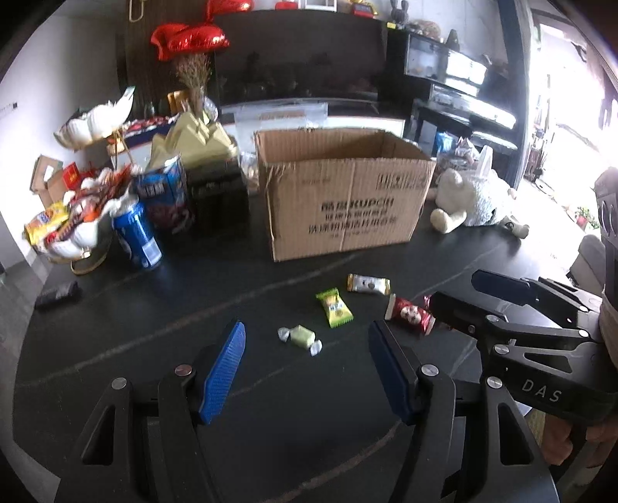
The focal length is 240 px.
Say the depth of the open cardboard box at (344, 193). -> Somewhere near 27.7 cm.
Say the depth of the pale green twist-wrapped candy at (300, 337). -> Somewhere near 25.1 cm.
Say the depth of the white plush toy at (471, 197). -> Somewhere near 37.5 cm.
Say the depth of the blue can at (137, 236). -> Somewhere near 28.2 cm.
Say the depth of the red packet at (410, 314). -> Somewhere near 25.9 cm.
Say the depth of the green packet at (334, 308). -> Somewhere near 27.8 cm.
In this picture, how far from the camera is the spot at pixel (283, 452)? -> Close to 17.1 cm.
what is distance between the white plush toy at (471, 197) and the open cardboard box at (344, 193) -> Around 30.3 cm.
